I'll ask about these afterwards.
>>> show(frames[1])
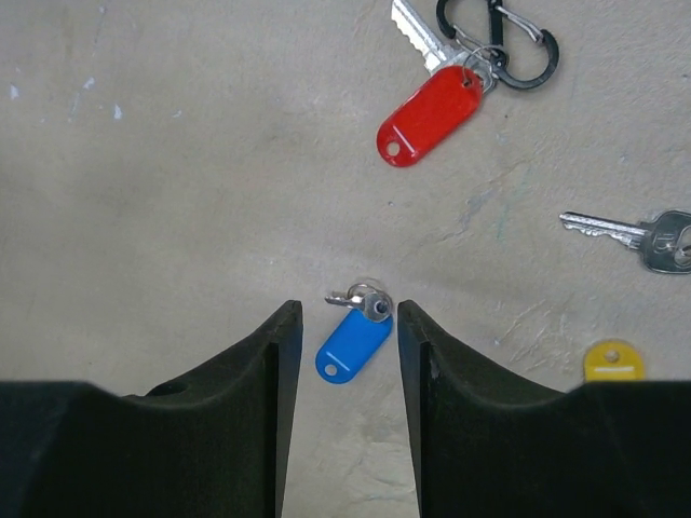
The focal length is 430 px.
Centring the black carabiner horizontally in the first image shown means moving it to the left.
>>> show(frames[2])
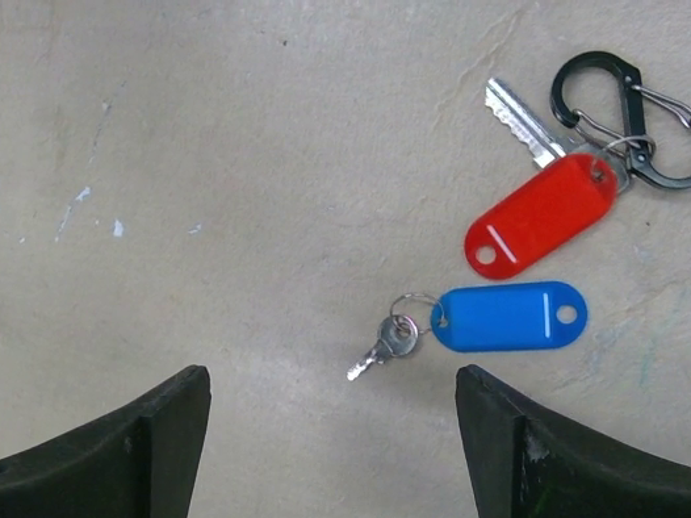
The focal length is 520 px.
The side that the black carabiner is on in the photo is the right.
